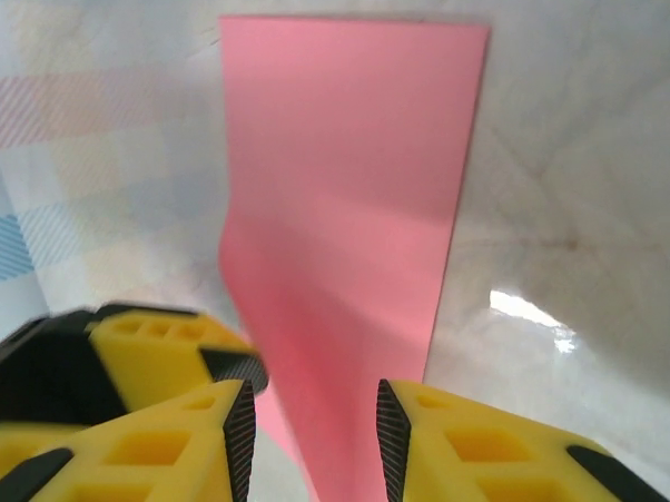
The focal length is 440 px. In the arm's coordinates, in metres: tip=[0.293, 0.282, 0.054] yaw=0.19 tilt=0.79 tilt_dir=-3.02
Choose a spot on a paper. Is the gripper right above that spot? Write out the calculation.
Paper: pixel (347, 157)
Spot straight below the gripper: (430, 314)
Offset right in the picture ≈ -0.031 m
Offset up in the picture ≈ 0.040 m
Picture right, in the arm's axes = (cos(yaw), sin(yaw)) = (cos(0.19), sin(0.19)) = (0.982, 0.189)
Picture up, in the arm's axes = (-sin(yaw), cos(yaw)) = (-0.189, 0.982)
Move = offset right × picture right + offset up × picture up = -0.031 × (0.982, 0.189) + 0.040 × (-0.189, 0.982) = (-0.038, 0.033) m
New position = tip + move = (0.293, 0.282) + (-0.038, 0.033) = (0.255, 0.315) m
Distance to move = √((-0.038)² + 0.033²) = 0.050 m
Lined up (within 0.02 m)? 0.050 ≥ 0.02, so no
